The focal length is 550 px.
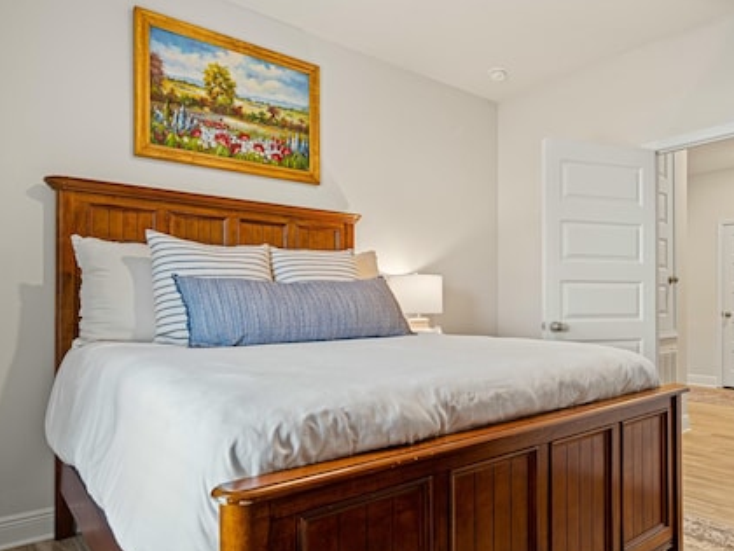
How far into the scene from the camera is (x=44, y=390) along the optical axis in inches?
102

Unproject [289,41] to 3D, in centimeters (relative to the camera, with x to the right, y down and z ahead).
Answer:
(-45, -140, 344)

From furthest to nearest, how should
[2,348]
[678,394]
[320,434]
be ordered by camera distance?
[2,348] → [678,394] → [320,434]

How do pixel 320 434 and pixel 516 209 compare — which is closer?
pixel 320 434

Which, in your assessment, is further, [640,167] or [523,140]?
[523,140]

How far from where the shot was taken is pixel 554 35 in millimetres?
3409

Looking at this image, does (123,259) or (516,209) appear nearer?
(123,259)

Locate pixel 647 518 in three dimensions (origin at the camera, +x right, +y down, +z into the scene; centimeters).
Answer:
(90, 78, 163)

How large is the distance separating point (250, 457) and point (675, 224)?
178 inches

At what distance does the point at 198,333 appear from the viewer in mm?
2097

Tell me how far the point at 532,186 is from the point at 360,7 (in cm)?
183

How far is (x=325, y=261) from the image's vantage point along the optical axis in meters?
2.79

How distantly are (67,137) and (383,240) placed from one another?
6.07 feet

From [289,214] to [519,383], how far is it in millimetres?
2132

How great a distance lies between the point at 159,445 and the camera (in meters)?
1.14

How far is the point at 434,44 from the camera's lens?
3595 mm

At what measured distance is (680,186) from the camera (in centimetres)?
462

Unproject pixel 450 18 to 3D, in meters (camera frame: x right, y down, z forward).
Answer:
(0.50, -1.51, 3.26)

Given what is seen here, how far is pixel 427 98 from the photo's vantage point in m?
4.07

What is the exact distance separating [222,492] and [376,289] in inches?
66.5

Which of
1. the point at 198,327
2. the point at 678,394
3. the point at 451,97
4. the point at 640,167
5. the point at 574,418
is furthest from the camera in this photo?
the point at 451,97

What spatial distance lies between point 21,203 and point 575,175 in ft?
9.61

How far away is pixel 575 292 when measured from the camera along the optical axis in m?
3.33
